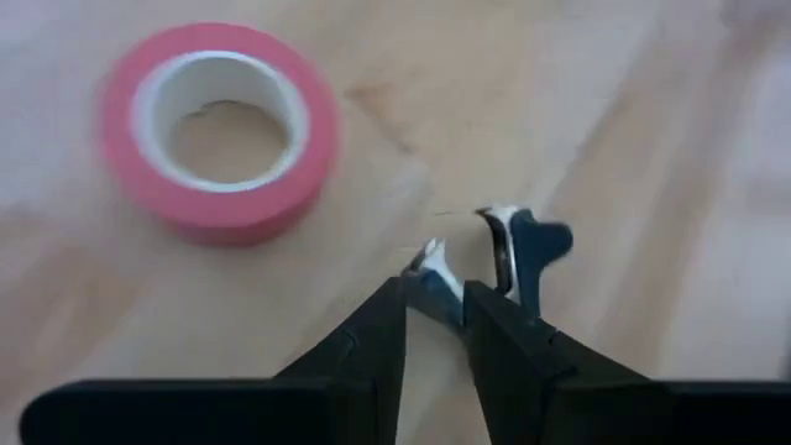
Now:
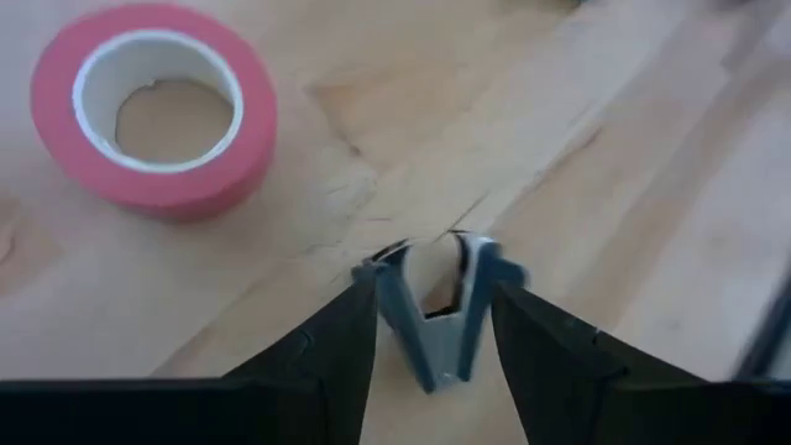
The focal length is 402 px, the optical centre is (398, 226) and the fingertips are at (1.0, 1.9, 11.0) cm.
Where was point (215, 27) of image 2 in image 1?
[270, 44]
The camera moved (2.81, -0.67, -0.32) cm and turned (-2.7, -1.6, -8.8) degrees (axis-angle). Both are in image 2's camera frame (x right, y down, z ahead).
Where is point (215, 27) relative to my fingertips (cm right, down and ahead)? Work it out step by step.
Same point in image 1: (270, 44)
Lens distortion: small
Corrected for the turn = (270, 44) rotated by (2.7, 1.6, 8.8) degrees = (310, 5)
Parallax in x = 310 - 215 = 95 px
Pixels from centre = 310 - 398 = -88 px
Depth = (focal length · move right - pixels from centre · move ahead) / parallax = (402 · 2.81 - (-88) · (-0.32)) / 95 = (1129.62 - 28.16) / 95 = 1101.46 / 95 = 11.6 cm
Right of the camera = (x - centre x) · depth / focal length = (215 - 398) · 11.6 / 402 = -5.3 cm
Down from the camera = (y - centre y) · depth / focal length = (27 - 226) · 11.6 / 402 = -5.7 cm
From the fingertips = (right, down, depth) - fingertips = (-5.3, -5.7, 11.6) - (1.0, 1.9, 11.0) = (-6.3, -7.6, 0.6) cm
Is that point where the fingertips would close? no
